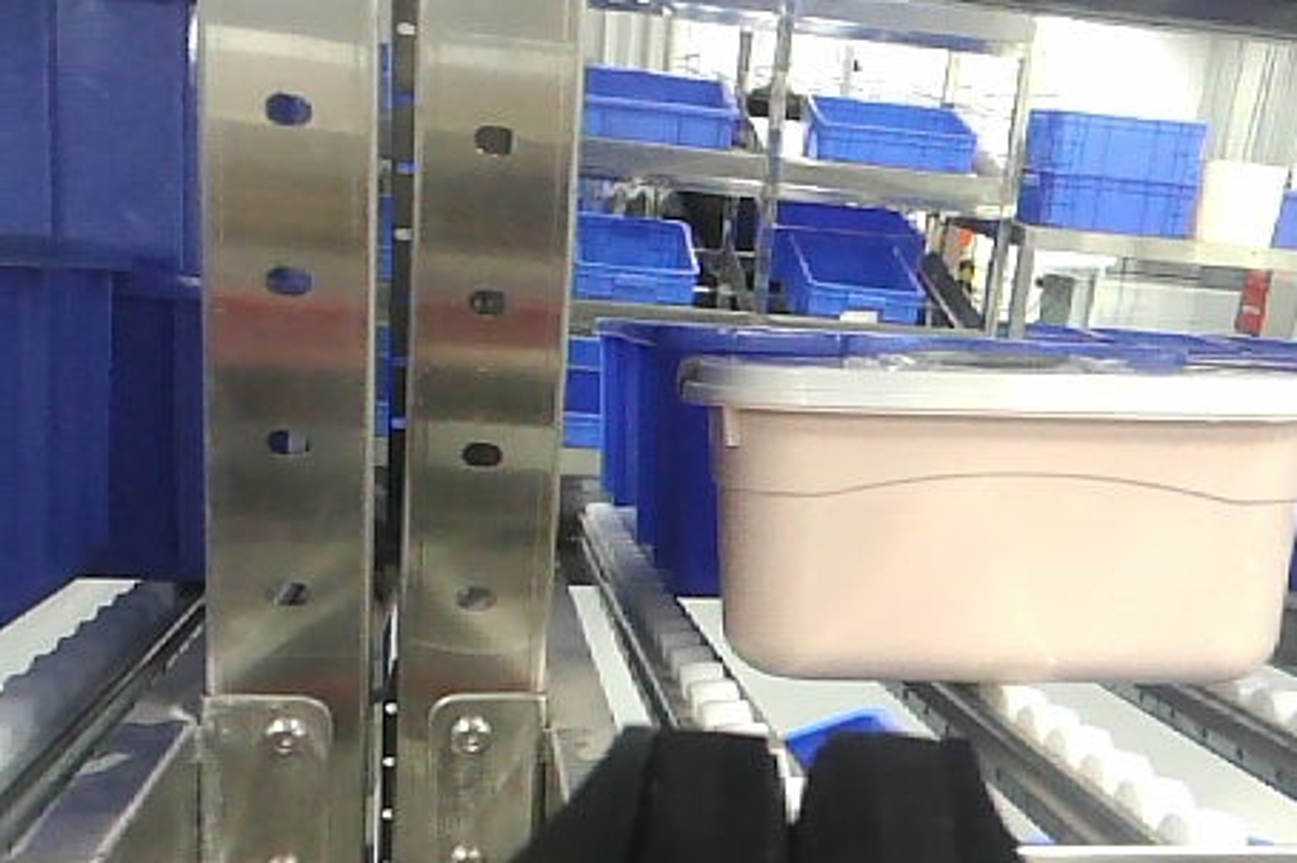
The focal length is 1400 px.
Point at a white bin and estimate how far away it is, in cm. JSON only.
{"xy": [938, 515], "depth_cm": 65.4}
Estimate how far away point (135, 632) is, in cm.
64.1
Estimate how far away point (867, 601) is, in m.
0.659
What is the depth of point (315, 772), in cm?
45.1
